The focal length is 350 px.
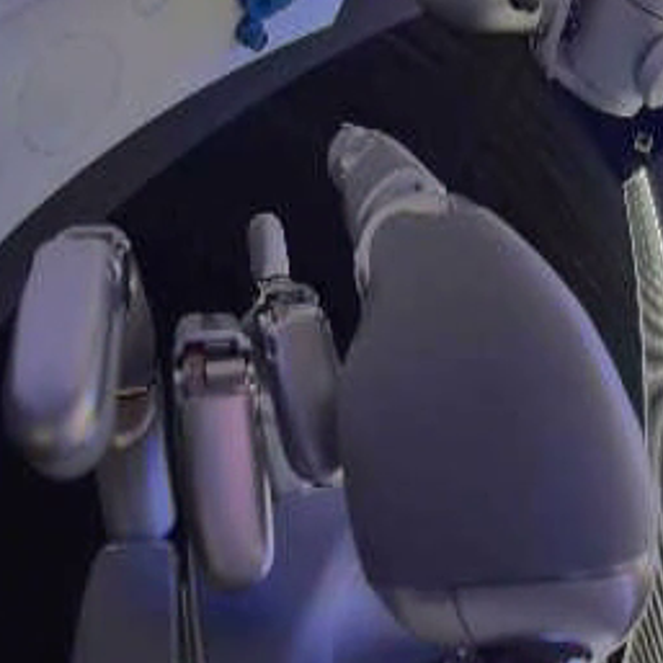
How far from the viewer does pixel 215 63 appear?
233mm

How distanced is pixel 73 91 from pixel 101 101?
0.079 feet

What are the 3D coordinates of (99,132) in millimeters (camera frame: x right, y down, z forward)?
(-150, -95, 180)

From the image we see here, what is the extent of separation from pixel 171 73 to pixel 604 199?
2.393 meters

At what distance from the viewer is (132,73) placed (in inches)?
6.75

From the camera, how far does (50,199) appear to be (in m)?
0.184

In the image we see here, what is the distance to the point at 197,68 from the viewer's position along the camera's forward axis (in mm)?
220

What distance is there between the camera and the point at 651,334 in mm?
1349

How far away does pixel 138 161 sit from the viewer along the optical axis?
0.246 m

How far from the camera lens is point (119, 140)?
0.212 m

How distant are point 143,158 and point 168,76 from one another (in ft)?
0.230

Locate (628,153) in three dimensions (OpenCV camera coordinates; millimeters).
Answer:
(2299, -1054, 1934)

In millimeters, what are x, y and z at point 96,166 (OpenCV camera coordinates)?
(-171, -89, 208)

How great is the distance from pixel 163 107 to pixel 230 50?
6.7cm

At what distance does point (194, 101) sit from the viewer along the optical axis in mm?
259

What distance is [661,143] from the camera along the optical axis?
1695mm

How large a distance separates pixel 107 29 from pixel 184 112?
126mm

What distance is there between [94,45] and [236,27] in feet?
0.402
